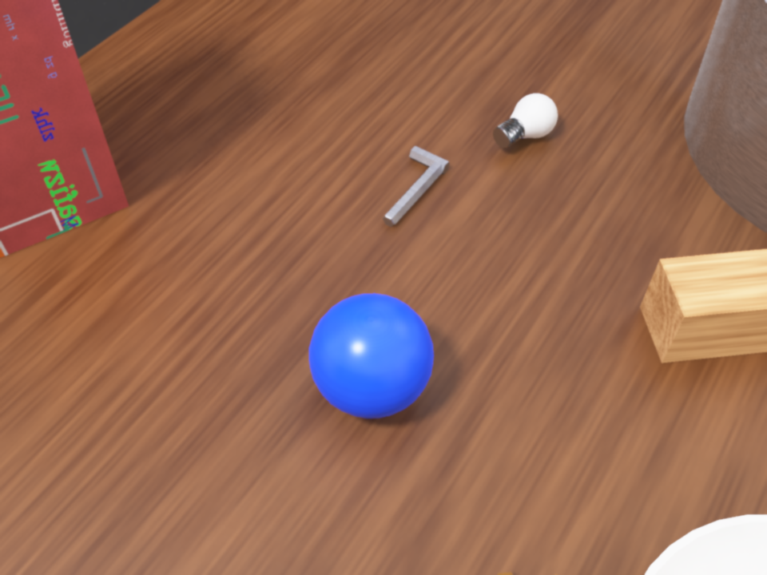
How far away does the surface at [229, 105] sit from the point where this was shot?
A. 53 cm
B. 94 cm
A
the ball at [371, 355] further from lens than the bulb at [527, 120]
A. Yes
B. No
B
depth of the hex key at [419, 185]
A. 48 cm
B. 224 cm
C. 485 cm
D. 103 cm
A
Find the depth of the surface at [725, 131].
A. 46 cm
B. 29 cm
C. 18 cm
A
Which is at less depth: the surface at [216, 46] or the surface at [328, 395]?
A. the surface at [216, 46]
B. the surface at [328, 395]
B
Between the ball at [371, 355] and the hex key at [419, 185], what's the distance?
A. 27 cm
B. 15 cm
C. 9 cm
B
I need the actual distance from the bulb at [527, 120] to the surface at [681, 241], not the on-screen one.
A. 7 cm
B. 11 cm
B
